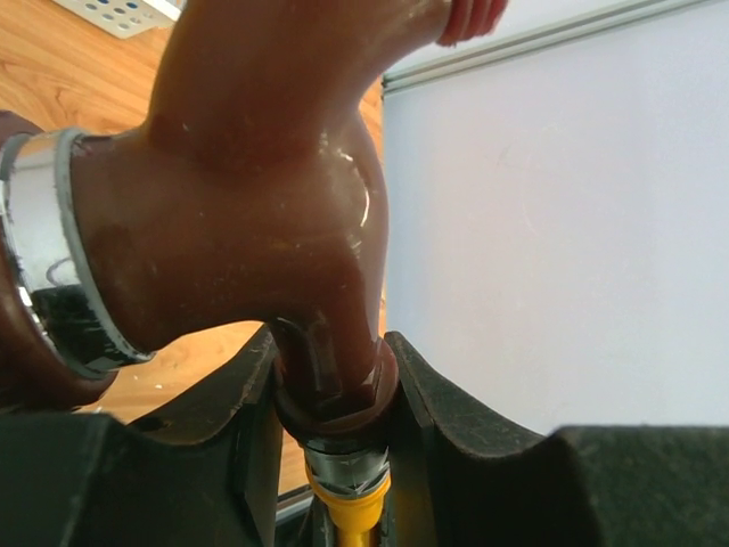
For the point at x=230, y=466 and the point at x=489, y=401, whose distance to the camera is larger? the point at x=489, y=401
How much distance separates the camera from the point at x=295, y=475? 60.3 cm
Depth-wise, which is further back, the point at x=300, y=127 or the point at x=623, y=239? the point at x=623, y=239
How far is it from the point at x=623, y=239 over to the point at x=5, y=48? 80.1 cm
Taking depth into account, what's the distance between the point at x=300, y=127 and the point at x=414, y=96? 98.7 cm
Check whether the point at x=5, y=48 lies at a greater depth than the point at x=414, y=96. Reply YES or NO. NO
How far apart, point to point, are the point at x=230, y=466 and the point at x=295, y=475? 58.3 cm
